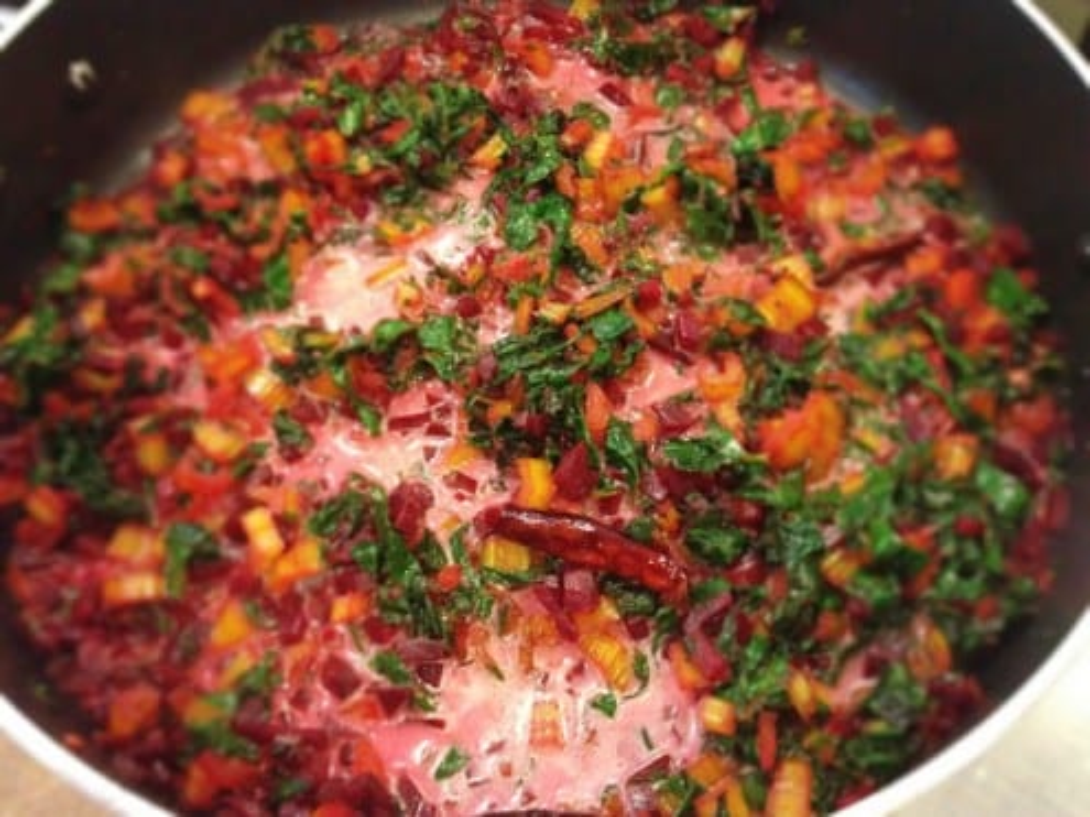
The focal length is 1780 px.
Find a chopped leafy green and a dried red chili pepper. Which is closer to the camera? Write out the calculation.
Chopped leafy green: pixel (186, 551), depth ≈ 53.2 cm
Dried red chili pepper: pixel (589, 547), depth ≈ 42.6 cm
Depths: 42.6 < 53.2
Answer: dried red chili pepper
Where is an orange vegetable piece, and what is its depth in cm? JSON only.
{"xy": [804, 437], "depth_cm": 50.7}
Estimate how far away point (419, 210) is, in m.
0.48
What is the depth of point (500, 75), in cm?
45.2
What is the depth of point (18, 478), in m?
0.56
